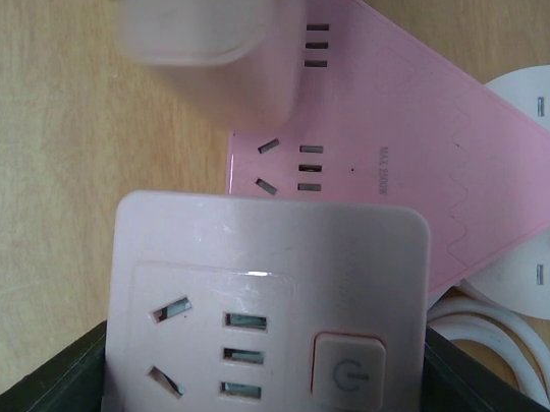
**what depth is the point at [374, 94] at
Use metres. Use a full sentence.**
As far as I can tell, the point at [374, 94] is 0.132 meters from the camera.

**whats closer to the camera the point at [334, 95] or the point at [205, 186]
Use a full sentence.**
Comparing the point at [334, 95] with the point at [205, 186], the nearer to the camera is the point at [334, 95].

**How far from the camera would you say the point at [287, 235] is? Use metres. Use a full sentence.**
The distance between the lens and the point at [287, 235] is 0.072 meters.

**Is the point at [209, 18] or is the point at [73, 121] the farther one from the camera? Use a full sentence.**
Seen from the camera, of the point at [209, 18] and the point at [73, 121] the further one is the point at [73, 121].

